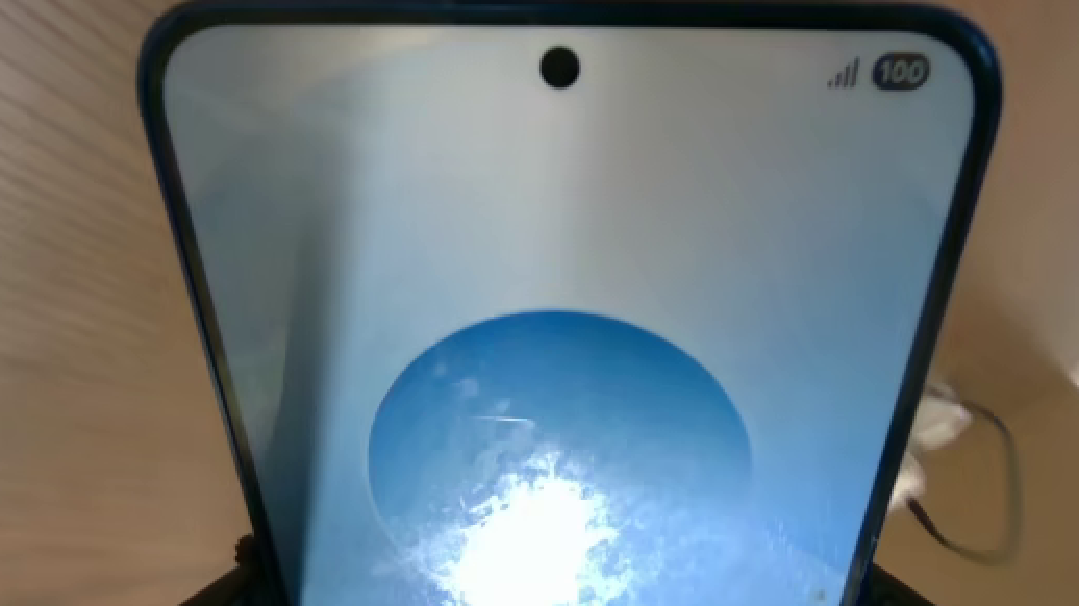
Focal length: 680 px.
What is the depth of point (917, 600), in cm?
8.0
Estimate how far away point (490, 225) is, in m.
0.064
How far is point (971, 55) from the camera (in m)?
0.056
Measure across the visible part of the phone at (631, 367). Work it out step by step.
Physical size ≈ 7.5 cm
Opposite edges: (210, 364), (925, 370)
Apparent size = √((925 - 210)² + (370 - 364)²) = 715 px
